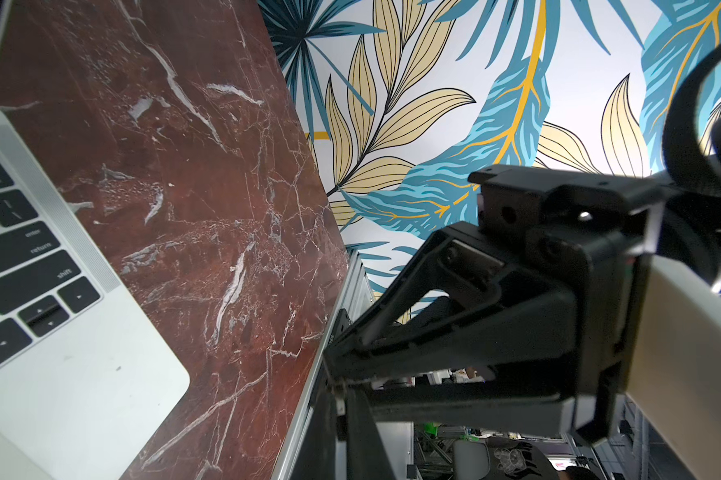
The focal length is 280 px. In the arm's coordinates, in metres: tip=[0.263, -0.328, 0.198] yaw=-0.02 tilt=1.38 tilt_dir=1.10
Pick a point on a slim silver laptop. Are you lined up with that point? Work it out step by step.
Slim silver laptop: at (67, 379)
Going straight down, the gripper lands at: (55, 422)
Offset right in the picture ≈ -0.004 m
Offset up in the picture ≈ 0.020 m
Picture right, in the arm's axes = (cos(yaw), sin(yaw)) = (cos(-0.02), sin(-0.02)) = (1.000, -0.020)
Picture up, in the arm's axes = (-sin(yaw), cos(yaw)) = (0.020, 1.000)
Move = offset right × picture right + offset up × picture up = -0.004 × (1.000, -0.020) + 0.020 × (0.020, 1.000) = (-0.004, 0.020) m
New position = tip + move = (0.263, -0.328) + (-0.004, 0.020) = (0.259, -0.308) m
Distance to move = √((-0.004)² + 0.020²) = 0.02040 m
Lined up (within 0.02 m)? 0.02040 ≥ 0.02, so no
